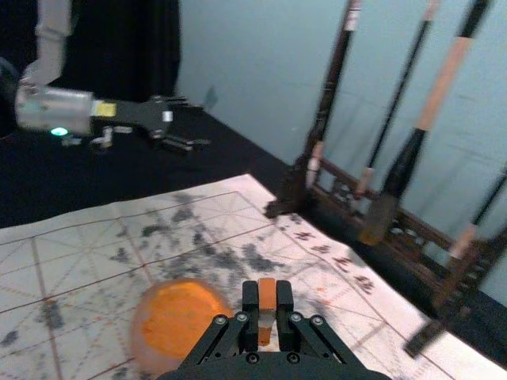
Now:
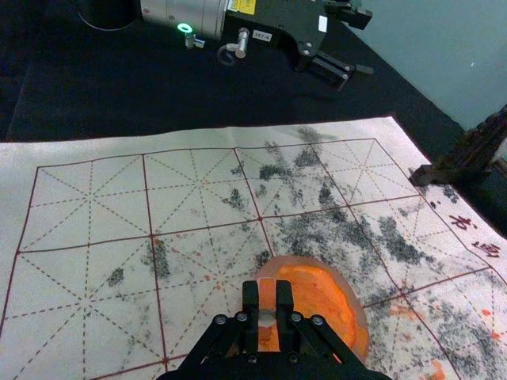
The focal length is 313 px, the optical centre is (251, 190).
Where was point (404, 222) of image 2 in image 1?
[261, 245]
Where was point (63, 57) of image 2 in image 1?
out of view
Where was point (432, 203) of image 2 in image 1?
[281, 227]
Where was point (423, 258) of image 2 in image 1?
[276, 266]
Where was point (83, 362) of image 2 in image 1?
out of view
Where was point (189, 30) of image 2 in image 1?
[63, 132]
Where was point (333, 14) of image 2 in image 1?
[177, 109]
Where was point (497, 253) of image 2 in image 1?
[327, 250]
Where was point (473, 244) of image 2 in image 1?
[311, 248]
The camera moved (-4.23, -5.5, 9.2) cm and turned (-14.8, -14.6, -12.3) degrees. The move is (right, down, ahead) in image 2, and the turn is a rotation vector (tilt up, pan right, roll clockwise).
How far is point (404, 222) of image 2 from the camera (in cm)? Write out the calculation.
In image 1: (261, 245)
Lens distortion: small
With the camera's turn undone = (261, 245) rotated by (14.8, 14.6, 12.3) degrees = (339, 174)
Shift in x = 339 - 404 = -65 px
Pixels from centre = 339 - 251 = 88 px
Depth = (focal length × move right - pixels from centre × move ahead) / shift = (313 × (-4.23) - 88 × 9.2) / (-65) = (-1323.99 - 809.6) / (-65) = -2133.59 / (-65) = 32.8 cm
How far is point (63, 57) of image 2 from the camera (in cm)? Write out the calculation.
In image 1: out of view, so can't triangulate
Depth by eye ≈ 42.7 cm
